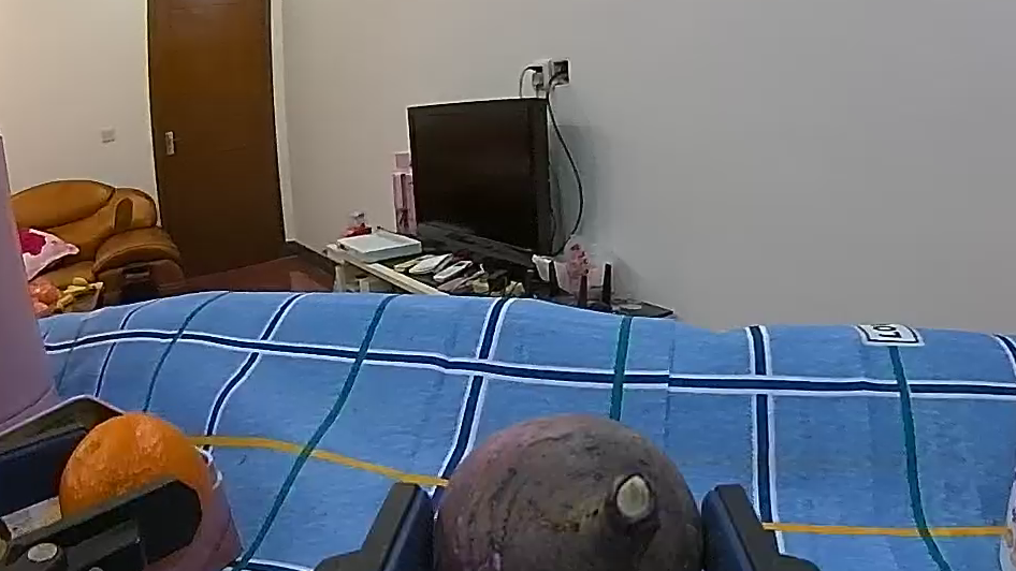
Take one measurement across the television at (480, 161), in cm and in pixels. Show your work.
Actual size ≈ 46.6 cm
Endpoints: (476, 101), (487, 249)
Size in the image = sqrt((487 - 476)^2 + (249 - 101)^2) = 148 px
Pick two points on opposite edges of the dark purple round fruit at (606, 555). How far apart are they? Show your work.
Actual size ≈ 4.5 cm
Endpoints: (434, 543), (701, 562)
Size in the image = sqrt((701 - 434)^2 + (562 - 543)^2) = 268 px
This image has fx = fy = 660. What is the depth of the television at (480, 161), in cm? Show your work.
Distance from the camera = focal length * actual size / size in the image = 660 * 46.6 / 148 = 207.8 cm
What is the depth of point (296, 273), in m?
3.840
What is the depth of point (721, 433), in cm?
32.0
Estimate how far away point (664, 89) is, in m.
1.530
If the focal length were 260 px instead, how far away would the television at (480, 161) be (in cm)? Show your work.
Distance from the camera = focal length * actual size / size in the image = 260 * 46.6 / 148 = 81.9 cm
